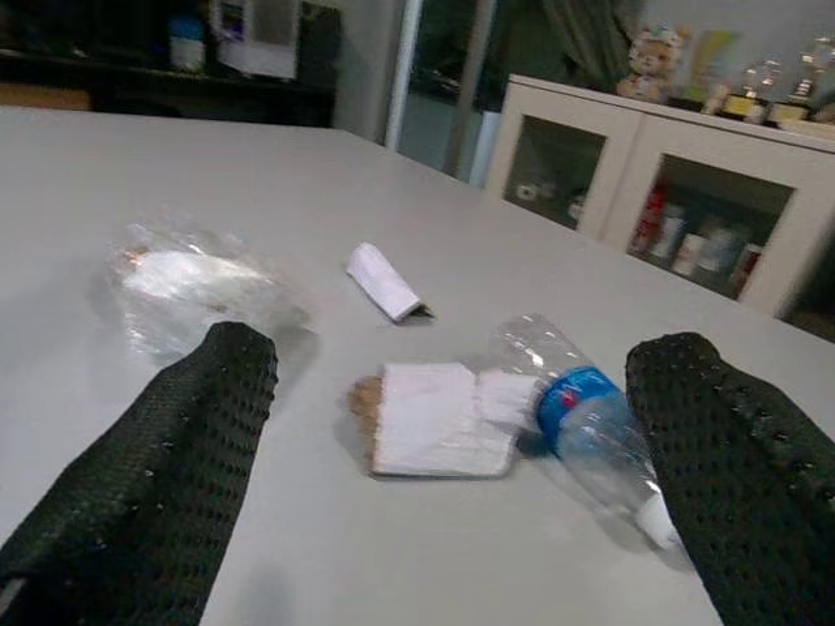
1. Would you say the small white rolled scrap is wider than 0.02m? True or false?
true
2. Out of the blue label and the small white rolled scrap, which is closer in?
blue label
